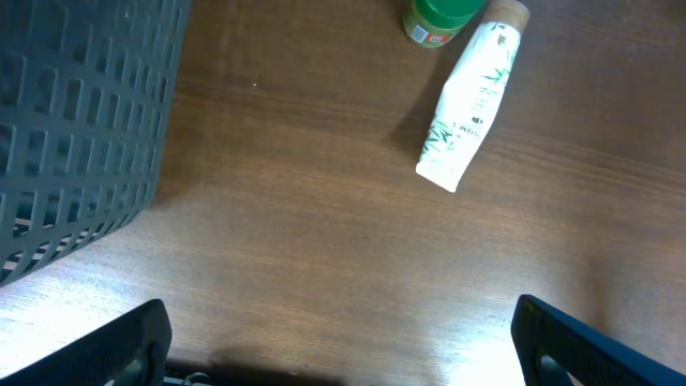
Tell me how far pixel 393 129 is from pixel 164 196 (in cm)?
28.7

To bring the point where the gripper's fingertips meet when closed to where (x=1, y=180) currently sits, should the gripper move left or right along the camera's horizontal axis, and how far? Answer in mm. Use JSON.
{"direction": "left", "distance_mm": 178}

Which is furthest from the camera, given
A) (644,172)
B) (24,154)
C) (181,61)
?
(644,172)

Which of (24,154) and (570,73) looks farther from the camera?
(570,73)

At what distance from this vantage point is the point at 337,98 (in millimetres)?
418

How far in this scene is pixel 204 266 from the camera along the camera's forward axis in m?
0.42

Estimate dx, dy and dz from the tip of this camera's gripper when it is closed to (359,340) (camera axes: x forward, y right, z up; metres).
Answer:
(0.337, 0.019, -0.149)

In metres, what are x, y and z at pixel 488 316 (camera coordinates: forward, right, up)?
(0.437, 0.181, -0.155)

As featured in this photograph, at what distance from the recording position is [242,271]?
423mm

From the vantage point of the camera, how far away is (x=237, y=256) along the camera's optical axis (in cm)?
42.2

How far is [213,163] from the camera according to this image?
16.37 inches

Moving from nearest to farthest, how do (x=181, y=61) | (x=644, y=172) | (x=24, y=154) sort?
(x=24, y=154), (x=181, y=61), (x=644, y=172)

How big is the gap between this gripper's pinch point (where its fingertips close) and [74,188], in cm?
24.5

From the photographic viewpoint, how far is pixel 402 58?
16.48 inches

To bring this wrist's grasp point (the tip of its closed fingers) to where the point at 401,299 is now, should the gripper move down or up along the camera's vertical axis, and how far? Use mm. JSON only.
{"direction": "down", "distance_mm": 98}

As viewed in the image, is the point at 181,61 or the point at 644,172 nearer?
the point at 181,61

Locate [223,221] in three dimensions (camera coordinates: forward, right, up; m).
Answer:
(0.419, -0.146, -0.033)

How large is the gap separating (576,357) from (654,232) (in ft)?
1.67

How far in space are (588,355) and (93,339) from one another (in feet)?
0.32

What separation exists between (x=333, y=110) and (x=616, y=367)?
15.18 inches

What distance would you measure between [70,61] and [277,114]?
0.731ft

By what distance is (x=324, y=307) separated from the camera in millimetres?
429

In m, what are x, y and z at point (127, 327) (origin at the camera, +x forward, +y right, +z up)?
(0.077, -0.049, -0.030)

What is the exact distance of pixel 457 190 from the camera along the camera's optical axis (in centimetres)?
42.8

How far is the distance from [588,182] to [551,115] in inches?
3.86

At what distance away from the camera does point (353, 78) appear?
417mm

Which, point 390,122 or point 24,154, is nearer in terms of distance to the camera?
point 24,154
